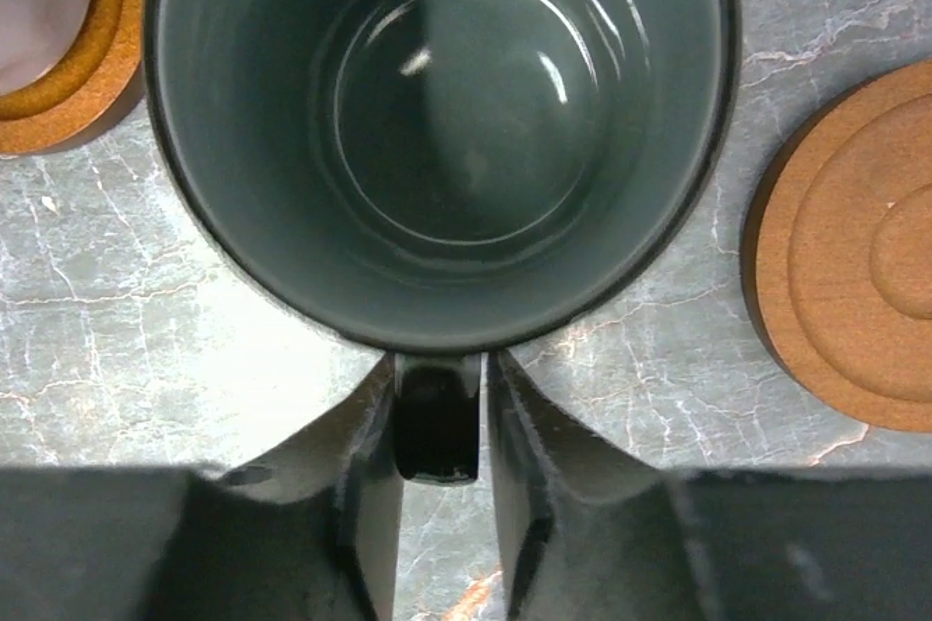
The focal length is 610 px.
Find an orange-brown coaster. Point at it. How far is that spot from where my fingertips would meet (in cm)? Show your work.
Where the fingertips would meet: pixel (448, 361), depth ≈ 15.0 cm
Orange-brown coaster: pixel (895, 242), depth ≈ 17.7 cm
Forward = object depth − fingertip depth = 17.7 − 15.0 = 2.7 cm
Right of the fingertips ≈ 13.2 cm
Down from the fingertips ≈ -3.2 cm
Straight-line distance = √(forward² + right² + down²) = √(2.7² + 13.2² + (-3.2)²) = 13.8 cm
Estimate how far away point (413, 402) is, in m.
0.120
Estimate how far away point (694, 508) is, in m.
0.036
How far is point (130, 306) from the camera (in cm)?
20.3
